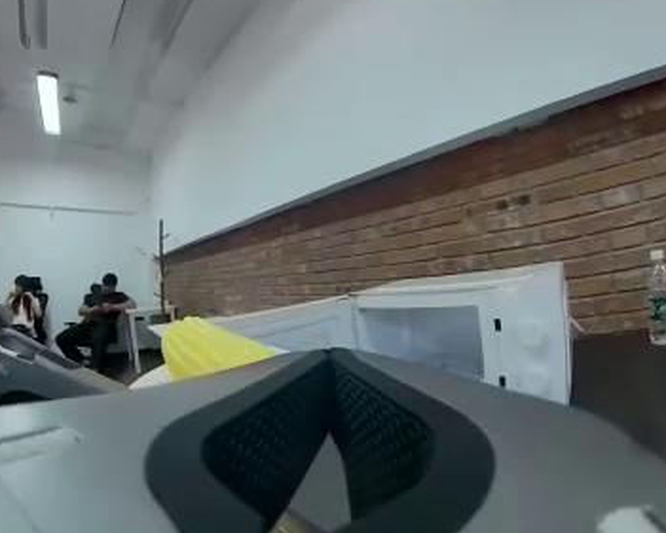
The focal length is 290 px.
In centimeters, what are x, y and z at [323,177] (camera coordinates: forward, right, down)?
(121.5, -4.3, -39.0)

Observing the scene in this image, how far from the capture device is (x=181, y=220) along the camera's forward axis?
2.723 meters

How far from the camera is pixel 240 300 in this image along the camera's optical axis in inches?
83.77

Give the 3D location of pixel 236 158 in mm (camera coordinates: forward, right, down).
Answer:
(1795, -665, -717)

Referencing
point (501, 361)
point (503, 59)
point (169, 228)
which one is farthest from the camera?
point (169, 228)

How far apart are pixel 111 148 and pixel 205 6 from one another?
311.0 centimetres

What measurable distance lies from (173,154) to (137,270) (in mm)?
1904

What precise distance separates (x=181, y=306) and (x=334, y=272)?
105.50 inches

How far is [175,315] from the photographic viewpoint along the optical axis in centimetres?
339.3

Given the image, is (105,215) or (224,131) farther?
(105,215)

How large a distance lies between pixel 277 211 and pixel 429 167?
2.976 ft

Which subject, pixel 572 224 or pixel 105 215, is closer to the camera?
pixel 572 224

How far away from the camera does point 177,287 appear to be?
3.356m

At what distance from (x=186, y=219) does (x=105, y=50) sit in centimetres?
162.2

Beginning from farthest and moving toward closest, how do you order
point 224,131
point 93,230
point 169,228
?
1. point 93,230
2. point 169,228
3. point 224,131

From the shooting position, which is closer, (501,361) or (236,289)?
(501,361)

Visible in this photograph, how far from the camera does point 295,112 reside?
132.7 centimetres

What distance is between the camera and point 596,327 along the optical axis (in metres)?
0.669

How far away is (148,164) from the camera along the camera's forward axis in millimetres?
3900

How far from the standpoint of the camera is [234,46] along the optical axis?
6.021 feet

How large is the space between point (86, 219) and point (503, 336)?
4808mm

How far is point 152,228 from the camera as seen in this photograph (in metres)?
3.723

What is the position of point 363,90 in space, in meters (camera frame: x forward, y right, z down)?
(1.012, 0.123, -0.707)
